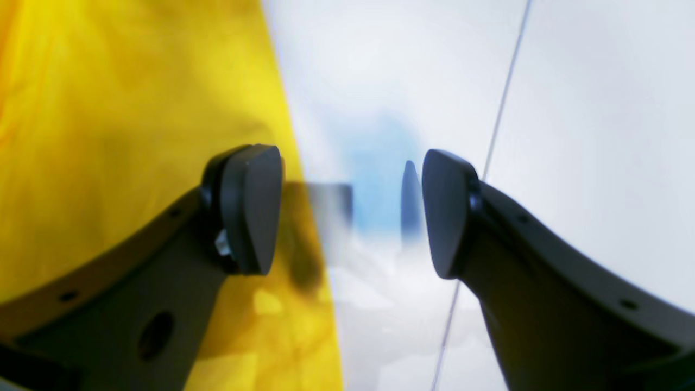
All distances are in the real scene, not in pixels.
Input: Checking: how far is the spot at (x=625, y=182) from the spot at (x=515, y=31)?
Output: 9.0 cm.
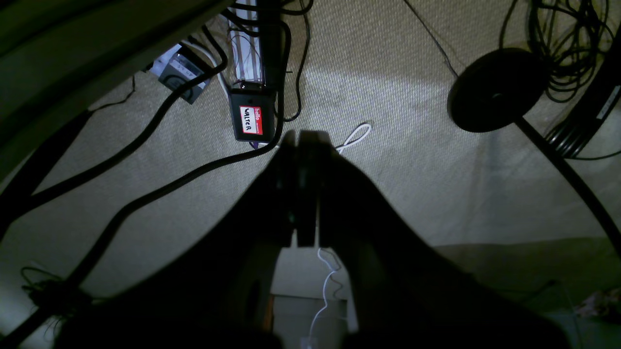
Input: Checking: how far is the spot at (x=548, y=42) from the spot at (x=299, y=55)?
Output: 40.8 cm.
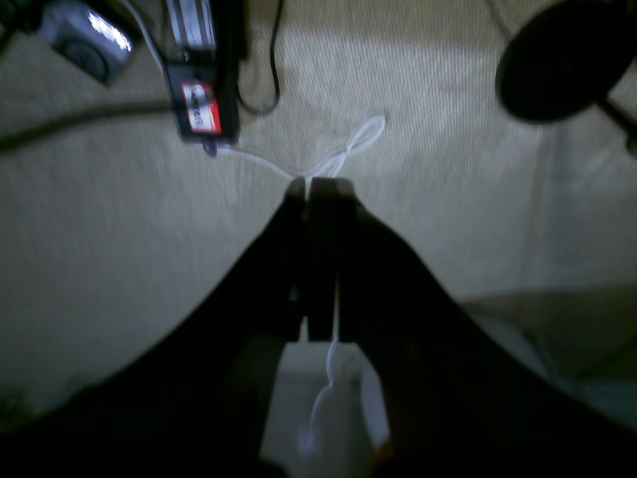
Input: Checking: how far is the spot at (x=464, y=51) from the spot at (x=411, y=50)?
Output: 5.1 cm.
